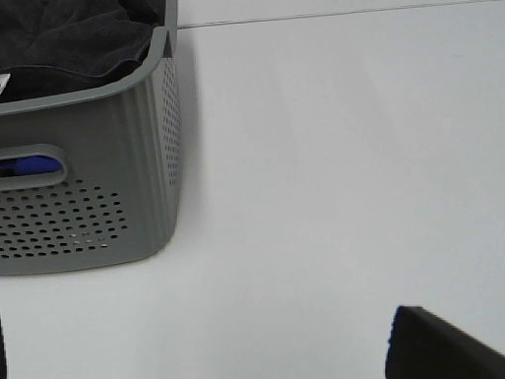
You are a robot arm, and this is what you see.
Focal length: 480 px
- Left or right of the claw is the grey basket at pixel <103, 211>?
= left
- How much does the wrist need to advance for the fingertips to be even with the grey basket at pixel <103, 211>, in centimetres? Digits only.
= 24.7
